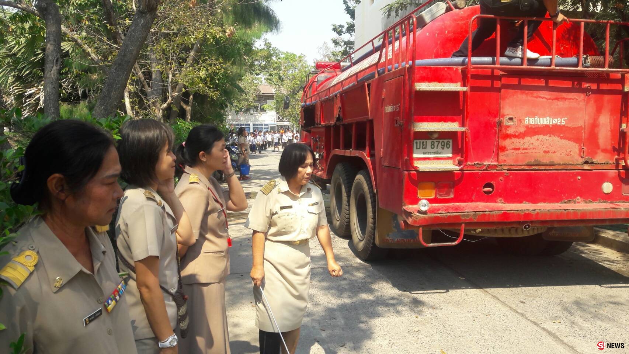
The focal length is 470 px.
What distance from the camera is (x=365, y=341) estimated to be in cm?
377

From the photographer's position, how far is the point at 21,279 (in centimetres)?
123

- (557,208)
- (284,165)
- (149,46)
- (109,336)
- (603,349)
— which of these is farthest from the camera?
(149,46)

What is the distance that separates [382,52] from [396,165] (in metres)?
1.51

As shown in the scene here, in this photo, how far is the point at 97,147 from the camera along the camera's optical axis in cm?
145

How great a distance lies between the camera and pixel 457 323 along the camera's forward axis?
405cm

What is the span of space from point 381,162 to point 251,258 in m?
2.33

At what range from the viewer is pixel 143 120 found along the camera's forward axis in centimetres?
214

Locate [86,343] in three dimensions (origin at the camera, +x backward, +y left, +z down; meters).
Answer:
(-1.36, 0.66, 0.48)

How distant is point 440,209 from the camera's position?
439 cm

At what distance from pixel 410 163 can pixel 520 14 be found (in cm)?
182

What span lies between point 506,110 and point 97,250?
4.11m

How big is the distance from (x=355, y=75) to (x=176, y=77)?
7.47 m

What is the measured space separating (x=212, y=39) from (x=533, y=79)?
928cm

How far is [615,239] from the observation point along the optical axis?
638 centimetres

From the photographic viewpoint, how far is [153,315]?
187 centimetres

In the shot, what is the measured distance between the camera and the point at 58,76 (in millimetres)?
5211

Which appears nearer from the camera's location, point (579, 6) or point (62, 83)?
point (579, 6)

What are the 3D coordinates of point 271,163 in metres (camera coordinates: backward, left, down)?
(-24.20, 2.20, -0.70)

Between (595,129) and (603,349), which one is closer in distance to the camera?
(603,349)

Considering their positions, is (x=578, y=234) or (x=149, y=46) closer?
(x=578, y=234)

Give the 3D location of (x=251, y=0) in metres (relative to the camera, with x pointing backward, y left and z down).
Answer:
(-16.17, 2.18, -6.08)

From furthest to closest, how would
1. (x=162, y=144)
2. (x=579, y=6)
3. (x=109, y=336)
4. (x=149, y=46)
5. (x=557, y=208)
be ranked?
1. (x=149, y=46)
2. (x=579, y=6)
3. (x=557, y=208)
4. (x=162, y=144)
5. (x=109, y=336)
